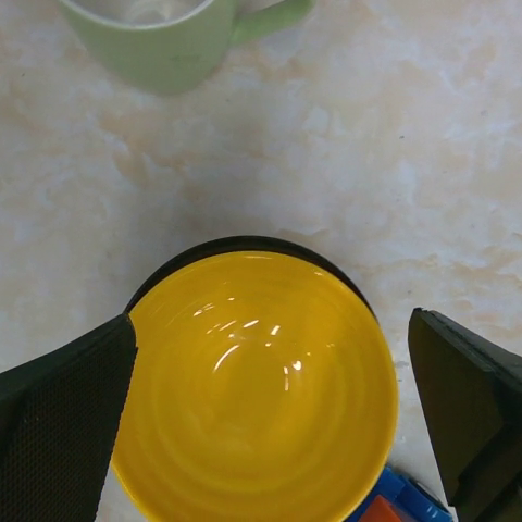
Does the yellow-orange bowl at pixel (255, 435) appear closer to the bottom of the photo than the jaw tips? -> Yes
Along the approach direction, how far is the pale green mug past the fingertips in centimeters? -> ~11.3 cm
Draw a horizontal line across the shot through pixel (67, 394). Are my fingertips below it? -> No
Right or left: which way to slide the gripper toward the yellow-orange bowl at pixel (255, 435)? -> Left
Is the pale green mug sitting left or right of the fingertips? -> Left
